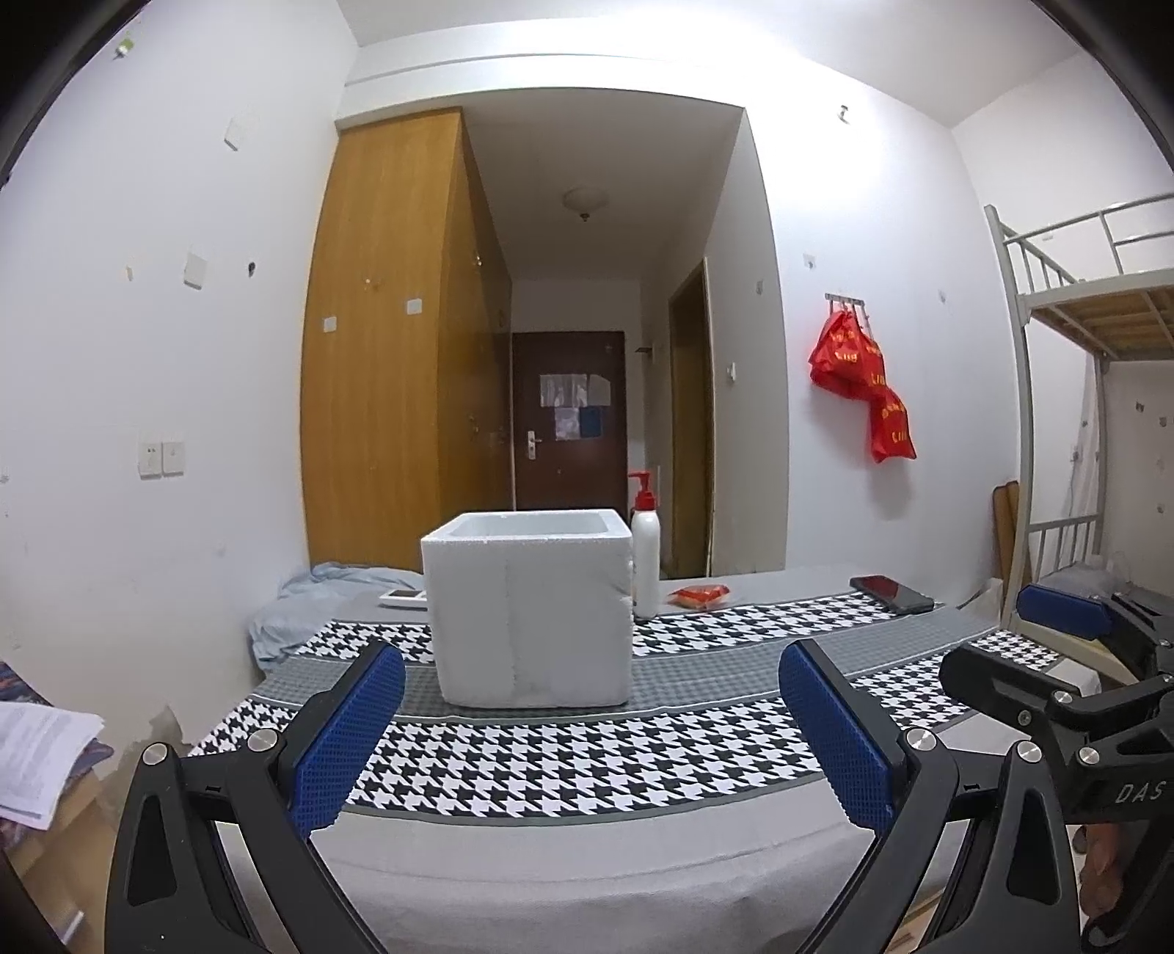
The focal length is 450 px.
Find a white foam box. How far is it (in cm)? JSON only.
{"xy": [533, 610], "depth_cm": 37.0}
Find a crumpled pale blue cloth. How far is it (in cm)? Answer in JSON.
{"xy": [316, 599], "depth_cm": 129.7}
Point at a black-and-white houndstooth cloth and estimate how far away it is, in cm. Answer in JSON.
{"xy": [588, 760], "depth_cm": 31.2}
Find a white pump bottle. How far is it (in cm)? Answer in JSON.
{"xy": [646, 547], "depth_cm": 59.6}
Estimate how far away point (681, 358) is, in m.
2.943
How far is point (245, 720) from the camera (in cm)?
30.4
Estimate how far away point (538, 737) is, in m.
0.344
